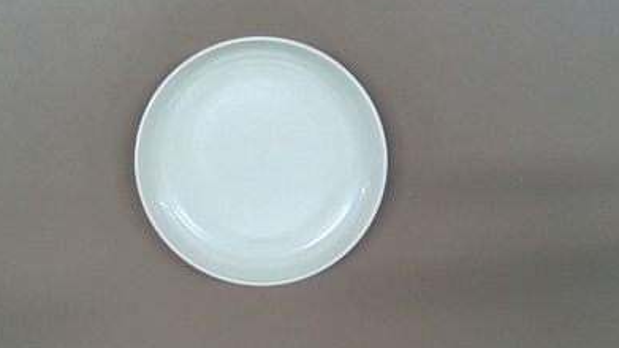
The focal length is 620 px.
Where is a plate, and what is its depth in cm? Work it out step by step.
Pixel: (263, 158)
Opposite edges: (148, 105), (372, 216)
Apparent span = √((372 − 148)² + (216 − 105)²) = 250 px
True span ≈ 19.7 cm
Depth = focal length × true span / apparent span = 620 × 19.7 / 250 = 48.9 cm
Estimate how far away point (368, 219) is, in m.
0.494
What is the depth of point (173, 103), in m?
0.480
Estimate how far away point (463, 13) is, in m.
0.473
